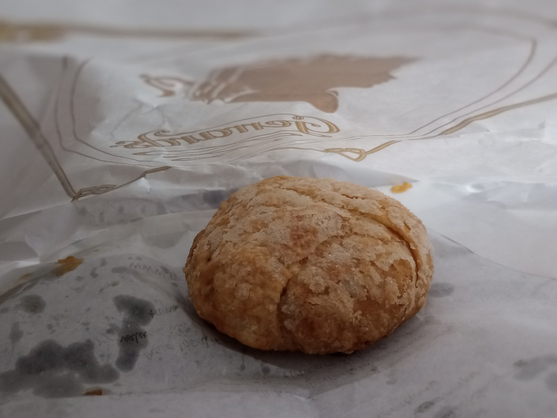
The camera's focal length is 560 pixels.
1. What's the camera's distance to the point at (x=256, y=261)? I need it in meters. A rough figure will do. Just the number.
0.12
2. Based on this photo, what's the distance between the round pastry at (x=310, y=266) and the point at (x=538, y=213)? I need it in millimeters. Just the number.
74
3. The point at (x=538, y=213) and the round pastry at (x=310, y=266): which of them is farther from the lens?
point at (x=538, y=213)
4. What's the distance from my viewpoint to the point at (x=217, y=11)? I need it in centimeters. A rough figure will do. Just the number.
8
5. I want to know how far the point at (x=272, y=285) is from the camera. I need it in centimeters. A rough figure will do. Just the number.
12
